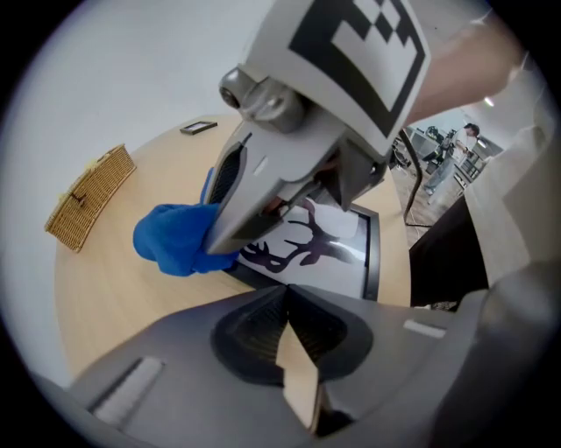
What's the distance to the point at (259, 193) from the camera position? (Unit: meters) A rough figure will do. Somewhere near 0.08 m.
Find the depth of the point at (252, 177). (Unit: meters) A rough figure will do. That's 0.08 m.
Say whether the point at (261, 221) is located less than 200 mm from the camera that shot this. Yes
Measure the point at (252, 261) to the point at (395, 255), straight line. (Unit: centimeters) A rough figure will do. Just about 18 cm.
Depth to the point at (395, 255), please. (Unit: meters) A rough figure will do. About 0.14 m.
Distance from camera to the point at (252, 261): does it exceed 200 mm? No
